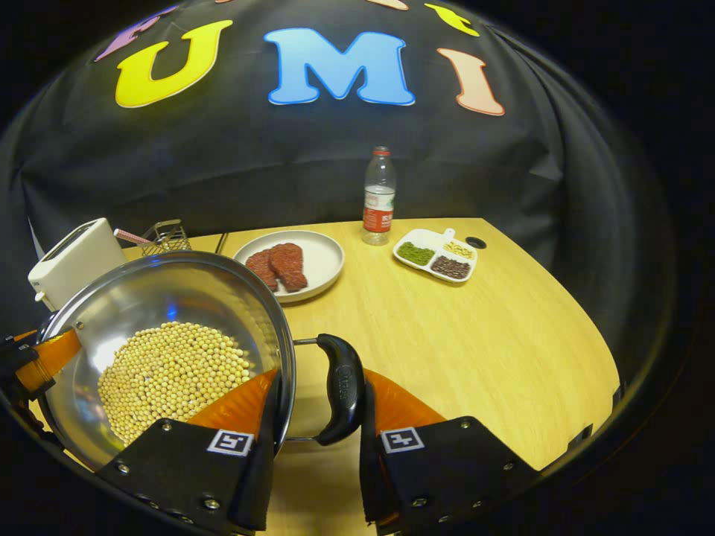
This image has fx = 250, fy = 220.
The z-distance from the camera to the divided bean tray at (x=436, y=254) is 46.3 cm.
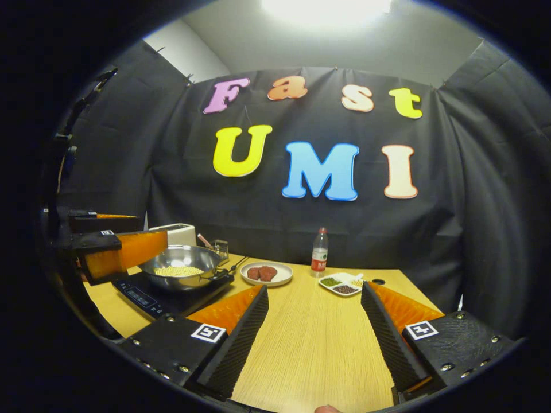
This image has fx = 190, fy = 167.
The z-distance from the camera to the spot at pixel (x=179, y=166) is 98.6 cm.
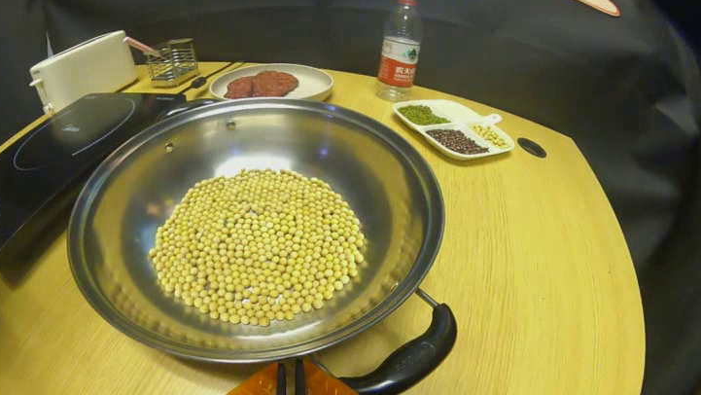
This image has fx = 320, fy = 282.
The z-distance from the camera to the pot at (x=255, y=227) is 23.9 cm.
